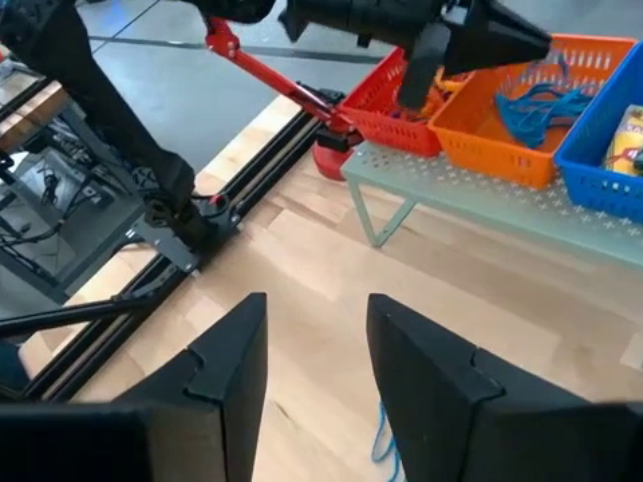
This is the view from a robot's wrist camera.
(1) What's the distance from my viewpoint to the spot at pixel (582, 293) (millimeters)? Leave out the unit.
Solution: 486
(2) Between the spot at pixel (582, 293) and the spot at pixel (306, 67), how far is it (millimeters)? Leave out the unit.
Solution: 2600
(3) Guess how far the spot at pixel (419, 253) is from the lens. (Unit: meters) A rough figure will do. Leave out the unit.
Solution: 0.58
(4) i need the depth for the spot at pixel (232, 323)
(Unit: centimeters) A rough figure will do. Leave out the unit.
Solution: 8
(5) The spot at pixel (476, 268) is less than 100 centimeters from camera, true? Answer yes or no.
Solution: yes
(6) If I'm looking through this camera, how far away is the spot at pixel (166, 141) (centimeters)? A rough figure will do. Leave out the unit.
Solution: 276
